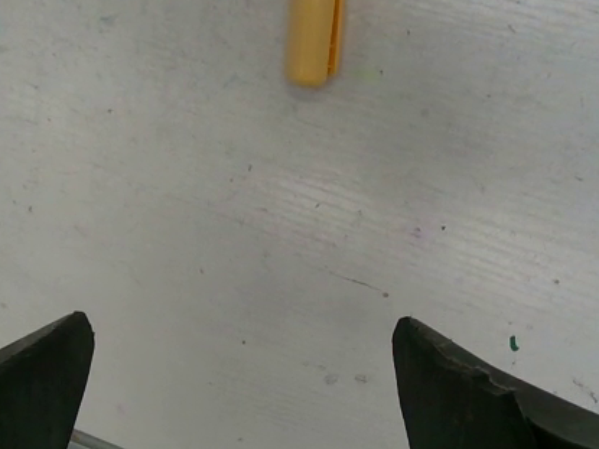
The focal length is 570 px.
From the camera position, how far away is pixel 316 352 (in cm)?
28.1

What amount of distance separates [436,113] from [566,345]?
0.12m

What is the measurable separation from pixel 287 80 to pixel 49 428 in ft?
0.56

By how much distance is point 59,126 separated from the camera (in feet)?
0.88

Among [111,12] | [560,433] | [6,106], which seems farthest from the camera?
[6,106]

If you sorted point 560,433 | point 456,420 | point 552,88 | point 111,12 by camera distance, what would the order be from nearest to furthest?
point 560,433, point 456,420, point 552,88, point 111,12

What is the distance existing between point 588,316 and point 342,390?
118mm

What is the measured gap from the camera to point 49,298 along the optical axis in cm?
30.2

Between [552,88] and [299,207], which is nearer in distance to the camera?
[552,88]

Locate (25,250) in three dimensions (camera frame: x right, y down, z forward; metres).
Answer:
(-0.148, 0.014, 0.295)

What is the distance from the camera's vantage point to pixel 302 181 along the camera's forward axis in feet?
0.84

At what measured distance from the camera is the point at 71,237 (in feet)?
0.94

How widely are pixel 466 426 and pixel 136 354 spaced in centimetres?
24.0

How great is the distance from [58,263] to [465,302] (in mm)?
207

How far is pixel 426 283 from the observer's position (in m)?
0.26

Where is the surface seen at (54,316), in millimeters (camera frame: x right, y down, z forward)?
(-137, 52, 305)

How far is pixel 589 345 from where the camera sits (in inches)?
10.01

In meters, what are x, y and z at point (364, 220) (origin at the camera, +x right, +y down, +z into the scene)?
(0.029, -0.002, 0.255)

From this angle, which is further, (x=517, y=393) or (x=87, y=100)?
(x=87, y=100)

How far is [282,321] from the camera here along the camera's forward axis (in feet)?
0.92

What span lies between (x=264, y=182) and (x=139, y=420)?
0.543 feet

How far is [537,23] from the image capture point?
0.22 meters

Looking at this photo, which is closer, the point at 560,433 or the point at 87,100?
the point at 560,433
